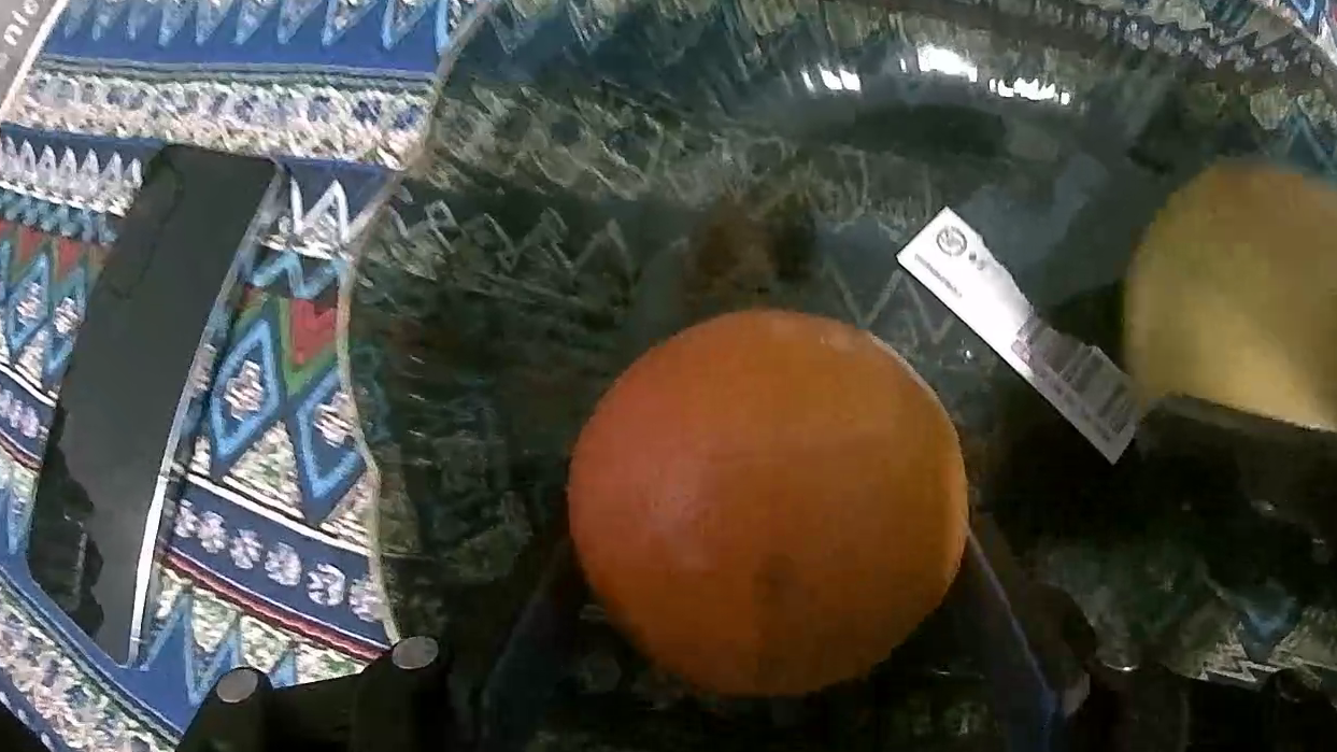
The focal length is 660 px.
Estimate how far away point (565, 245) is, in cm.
15.9
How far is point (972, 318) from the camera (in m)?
0.153
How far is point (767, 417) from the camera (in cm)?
8.7
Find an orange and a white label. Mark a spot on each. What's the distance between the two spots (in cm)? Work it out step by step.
Orange: pixel (766, 505), depth ≈ 8.3 cm
White label: pixel (1017, 332), depth ≈ 15.2 cm
Offset in the image plane ≈ 6.5 cm
Depth offset = 15.2 − 8.3 = 6.9 cm
Distance = √(offset in the image plane² + depth offset²) = √(6.5² + 6.9²) = 9.5 cm
